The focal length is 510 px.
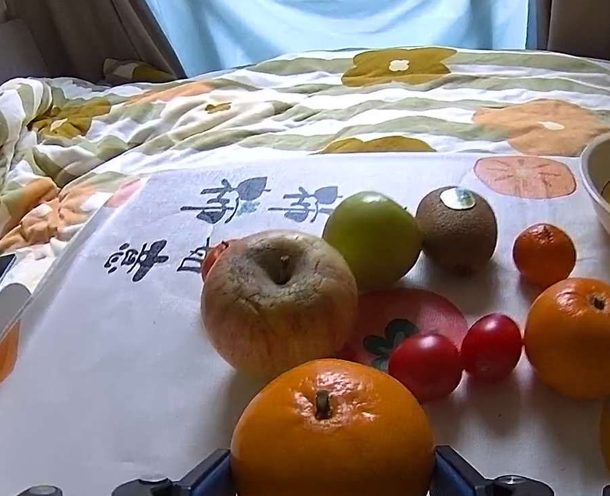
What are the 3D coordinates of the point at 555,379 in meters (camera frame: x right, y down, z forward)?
(0.108, 0.053, 0.194)

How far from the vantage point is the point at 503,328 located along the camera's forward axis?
21.3 centimetres

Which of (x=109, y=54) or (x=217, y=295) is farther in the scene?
(x=109, y=54)

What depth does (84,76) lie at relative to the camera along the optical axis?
1.672m

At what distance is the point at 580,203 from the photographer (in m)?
0.328

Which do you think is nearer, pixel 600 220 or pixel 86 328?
pixel 600 220

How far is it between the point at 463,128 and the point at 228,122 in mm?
493

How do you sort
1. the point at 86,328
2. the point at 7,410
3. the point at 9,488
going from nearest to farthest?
the point at 9,488
the point at 7,410
the point at 86,328

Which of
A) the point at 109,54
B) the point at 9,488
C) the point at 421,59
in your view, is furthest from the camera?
the point at 109,54

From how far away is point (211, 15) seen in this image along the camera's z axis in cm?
160.2

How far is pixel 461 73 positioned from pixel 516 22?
57.6cm

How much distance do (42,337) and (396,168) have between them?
11.55 inches

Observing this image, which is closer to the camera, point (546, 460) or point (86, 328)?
point (546, 460)

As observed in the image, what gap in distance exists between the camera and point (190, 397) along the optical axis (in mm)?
243

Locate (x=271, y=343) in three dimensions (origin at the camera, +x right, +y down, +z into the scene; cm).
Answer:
(-1.4, 3.9, 20.6)

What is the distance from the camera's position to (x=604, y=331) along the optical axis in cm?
18.3

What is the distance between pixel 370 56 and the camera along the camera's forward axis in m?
1.264

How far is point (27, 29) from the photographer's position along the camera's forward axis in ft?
4.846

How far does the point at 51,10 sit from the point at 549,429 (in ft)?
6.204

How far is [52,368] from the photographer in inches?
10.96

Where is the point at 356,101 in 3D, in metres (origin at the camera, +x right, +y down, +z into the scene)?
(0.107, -0.320, 1.062)

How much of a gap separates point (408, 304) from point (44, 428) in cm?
21.3

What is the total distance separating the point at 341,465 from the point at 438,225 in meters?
0.189
